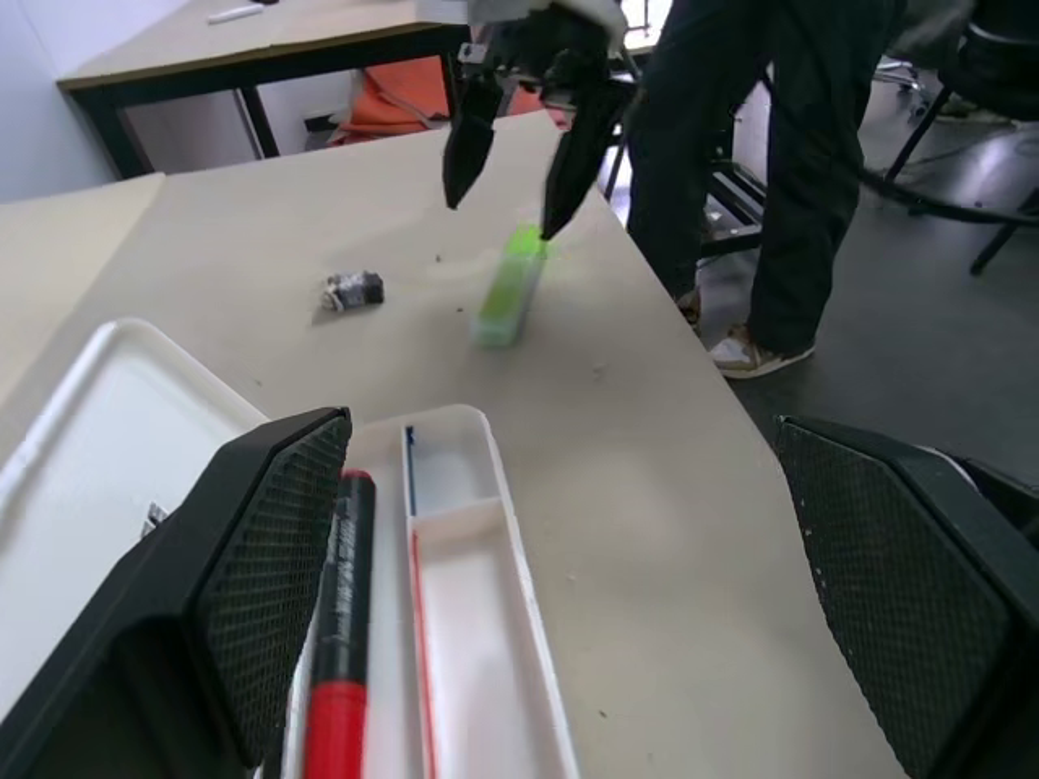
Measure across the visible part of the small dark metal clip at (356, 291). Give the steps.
Real size ≈ 3.8 cm
Edges: (322, 295), (383, 288)
Apparent size = √((383 - 322)² + (295 - 288)²) = 61 px
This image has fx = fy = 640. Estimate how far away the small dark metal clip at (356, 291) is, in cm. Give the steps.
Depth = focal length · real size / apparent size = 640 · 3.8 / 61 = 39.9 cm
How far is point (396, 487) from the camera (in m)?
0.267
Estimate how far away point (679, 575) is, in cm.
22.8
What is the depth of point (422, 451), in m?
0.279
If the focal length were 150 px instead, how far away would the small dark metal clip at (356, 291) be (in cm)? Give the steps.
Depth = focal length · real size / apparent size = 150 · 3.8 / 61 = 9.3 cm
